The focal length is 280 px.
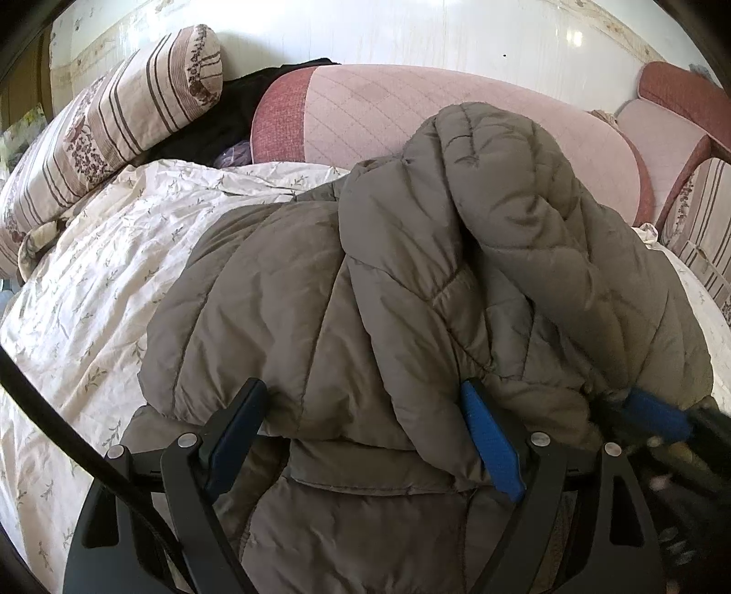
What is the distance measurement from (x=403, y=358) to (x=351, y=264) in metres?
0.052

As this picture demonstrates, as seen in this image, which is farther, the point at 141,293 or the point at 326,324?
the point at 141,293

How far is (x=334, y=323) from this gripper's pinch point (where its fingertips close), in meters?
0.034

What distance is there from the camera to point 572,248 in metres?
0.095

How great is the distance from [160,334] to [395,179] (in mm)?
154

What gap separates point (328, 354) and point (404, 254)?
5.1 cm

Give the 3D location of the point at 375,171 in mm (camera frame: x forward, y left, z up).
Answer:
(140, -6, 72)

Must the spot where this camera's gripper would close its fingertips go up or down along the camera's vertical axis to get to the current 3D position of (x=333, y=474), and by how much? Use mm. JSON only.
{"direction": "down", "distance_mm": 33}

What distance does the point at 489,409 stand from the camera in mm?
84

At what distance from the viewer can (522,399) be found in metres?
0.097

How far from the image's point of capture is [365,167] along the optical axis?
151 mm

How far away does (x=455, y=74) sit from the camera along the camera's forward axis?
32.1 cm

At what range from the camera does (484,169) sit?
0.330 feet

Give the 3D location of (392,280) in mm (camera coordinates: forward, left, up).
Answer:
(112, -12, 10)

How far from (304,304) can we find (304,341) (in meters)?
0.019

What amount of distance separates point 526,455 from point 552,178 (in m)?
0.143

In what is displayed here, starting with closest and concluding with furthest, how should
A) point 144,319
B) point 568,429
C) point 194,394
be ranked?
point 568,429 < point 194,394 < point 144,319

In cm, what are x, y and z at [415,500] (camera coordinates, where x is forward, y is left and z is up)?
(9.8, -2.2, -8.3)

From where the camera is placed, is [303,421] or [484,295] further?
[484,295]

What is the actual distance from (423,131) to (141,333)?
0.874 ft

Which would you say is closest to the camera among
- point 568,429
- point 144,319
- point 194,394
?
point 568,429

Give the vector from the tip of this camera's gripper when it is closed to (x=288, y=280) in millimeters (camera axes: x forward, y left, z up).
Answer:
(3, 36, 47)

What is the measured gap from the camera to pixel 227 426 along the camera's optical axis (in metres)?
0.075

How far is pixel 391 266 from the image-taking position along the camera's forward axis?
0.371ft

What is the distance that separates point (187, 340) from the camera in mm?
122

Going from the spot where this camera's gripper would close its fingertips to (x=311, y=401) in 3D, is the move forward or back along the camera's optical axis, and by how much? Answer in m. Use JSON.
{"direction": "back", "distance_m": 0.031}

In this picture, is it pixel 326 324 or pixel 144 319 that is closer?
pixel 326 324
